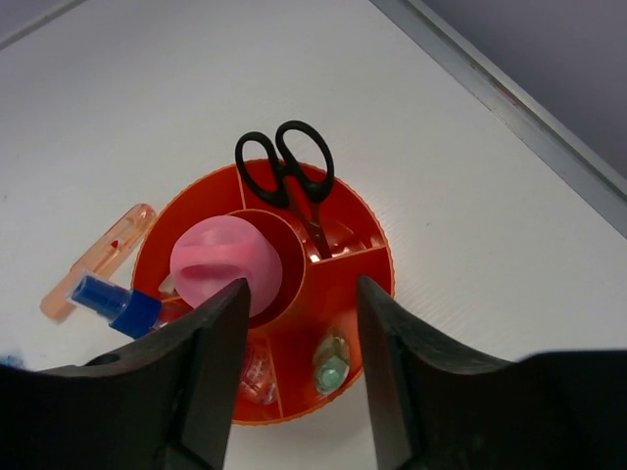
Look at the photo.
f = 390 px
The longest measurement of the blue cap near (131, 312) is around 4.0 cm.
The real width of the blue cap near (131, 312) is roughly 1.7 cm.
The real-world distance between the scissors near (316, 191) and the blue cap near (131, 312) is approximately 11.8 cm.
